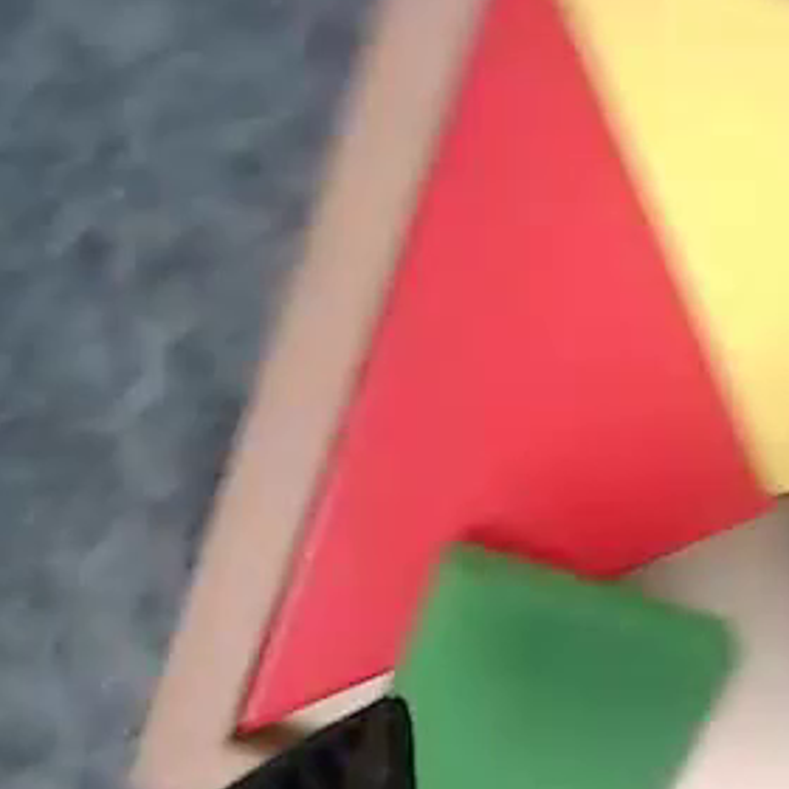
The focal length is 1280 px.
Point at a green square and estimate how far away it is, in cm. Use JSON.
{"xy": [556, 688], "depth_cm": 15.4}
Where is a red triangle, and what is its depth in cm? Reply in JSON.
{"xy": [536, 415], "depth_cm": 15.3}
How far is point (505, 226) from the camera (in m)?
0.147
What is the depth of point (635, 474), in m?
0.154
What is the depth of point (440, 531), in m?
0.157
